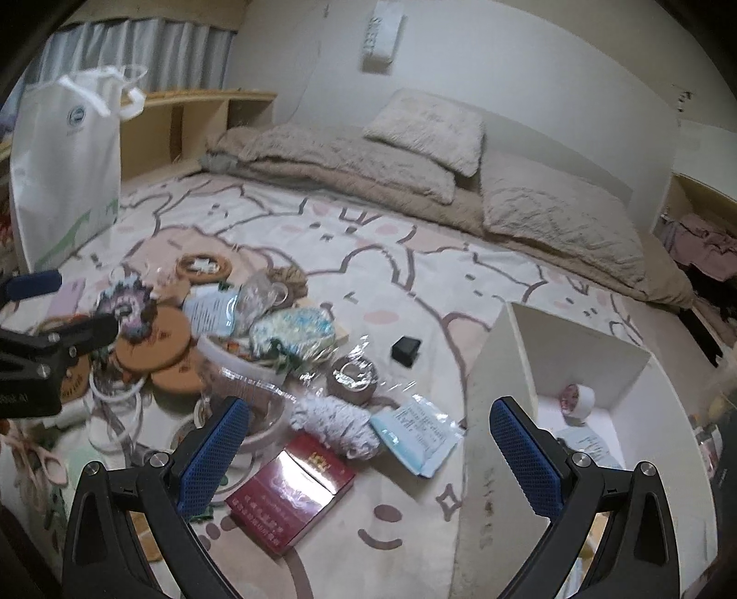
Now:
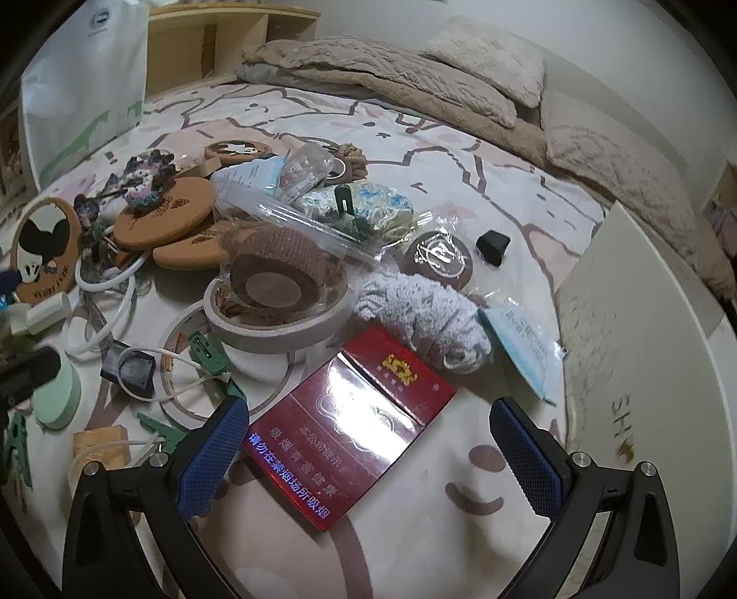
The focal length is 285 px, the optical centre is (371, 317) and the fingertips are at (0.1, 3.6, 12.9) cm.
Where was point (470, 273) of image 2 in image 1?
[374, 386]
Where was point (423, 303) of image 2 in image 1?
[329, 419]
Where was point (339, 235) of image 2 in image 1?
[277, 371]
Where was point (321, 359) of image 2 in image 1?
[273, 453]
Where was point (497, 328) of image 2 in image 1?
[382, 430]
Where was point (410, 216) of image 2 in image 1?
[333, 340]
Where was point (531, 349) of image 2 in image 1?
[417, 439]
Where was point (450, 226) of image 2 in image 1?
[360, 348]
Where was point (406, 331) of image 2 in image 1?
[321, 436]
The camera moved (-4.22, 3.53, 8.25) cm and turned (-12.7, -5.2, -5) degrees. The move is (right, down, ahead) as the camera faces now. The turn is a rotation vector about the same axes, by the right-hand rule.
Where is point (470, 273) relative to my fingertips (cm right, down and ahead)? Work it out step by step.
Same point in image 1: (374, 386)
Lens distortion: small
With the camera's turn undone = (374, 386) rotated by (12.7, 5.2, 5) degrees = (396, 323)
Shift in x = 396 − 470 = -74 px
Pixels from centre = 396 − 371 = 25 px
Depth = (focal length × move right − pixels from centre × move ahead) / shift = (285 × (-4.22) − 25 × 8.25) / (-74) = (-1202.7 − 206.25) / (-74) = -1408.95 / (-74) = 19.0 cm
Right of the camera ≈ 7.0 cm
Down from the camera ≈ -3.0 cm
Offset = (right, down, depth) − fingertips = (7.0, -3.0, 19.0) − (0.1, 3.6, 12.9) = (6.9, -6.6, 6.1) cm
Would the fingertips close on that exact spot? no
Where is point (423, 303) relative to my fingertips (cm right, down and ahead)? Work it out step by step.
Same point in image 1: (329, 419)
Lens distortion: small
With the camera's turn undone = (329, 419) rotated by (12.7, 5.2, 5) degrees = (351, 349)
Shift in x = 351 − 423 = -72 px
Pixels from centre = 351 − 371 = -20 px
Depth = (focal length × move right − pixels from centre × move ahead) / shift = (285 × (-4.22) − (-20) × 8.25) / (-72) = (-1202.7 − (-165)) / (-72) = -1037.7 / (-72) = 14.4 cm
Right of the camera = (x − centre x) × depth / focal length = (423 − 371) × 14.4 / 285 = 2.6 cm
Down from the camera = (y − centre y) × depth / focal length = (303 − 317) × 14.4 / 285 = -0.7 cm
Offset = (right, down, depth) − fingertips = (2.6, -0.7, 14.4) − (0.1, 3.6, 12.9) = (2.5, -4.3, 1.5) cm
Would the fingertips close on that exact spot? no
